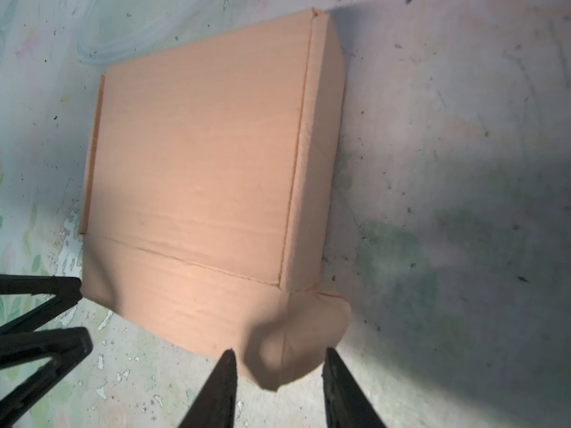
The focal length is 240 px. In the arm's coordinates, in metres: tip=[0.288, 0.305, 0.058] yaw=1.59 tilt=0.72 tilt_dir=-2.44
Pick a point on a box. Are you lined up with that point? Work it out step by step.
Box: at (216, 127)
Going straight down, the gripper lands at: (274, 361)
Offset right in the image: about -0.029 m
Offset up in the image: about 0.094 m
Image right, in the arm's axes = (cos(yaw), sin(yaw)) = (cos(1.59), sin(1.59)) = (-0.019, 1.000)
Image up, in the arm's axes = (-sin(yaw), cos(yaw)) = (-1.000, -0.019)
Move = offset right * image right + offset up * image up = -0.029 * (-0.019, 1.000) + 0.094 * (-1.000, -0.019) = (-0.093, -0.031) m
Target = tip + move = (0.288, 0.305) + (-0.093, -0.031) = (0.195, 0.274) m
Length of the move = sqrt((-0.093)^2 + (-0.031)^2) = 0.098 m
Lined up (within 0.02 m)? 0.098 >= 0.02, so no
